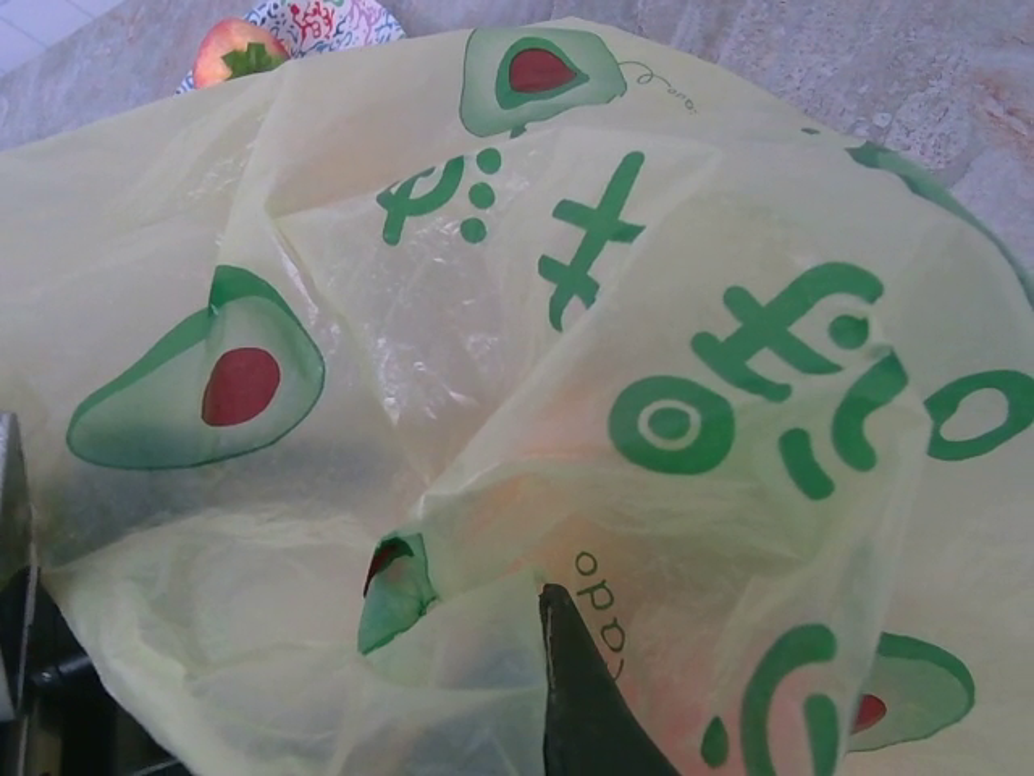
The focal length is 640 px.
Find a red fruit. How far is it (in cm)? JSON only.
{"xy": [235, 49], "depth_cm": 34.4}
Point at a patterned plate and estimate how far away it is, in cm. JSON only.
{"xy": [307, 25], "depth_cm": 38.8}
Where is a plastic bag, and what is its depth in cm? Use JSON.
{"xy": [658, 383], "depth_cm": 14.4}
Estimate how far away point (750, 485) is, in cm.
13.8
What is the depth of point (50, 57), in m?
0.564
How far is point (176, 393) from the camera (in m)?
0.192
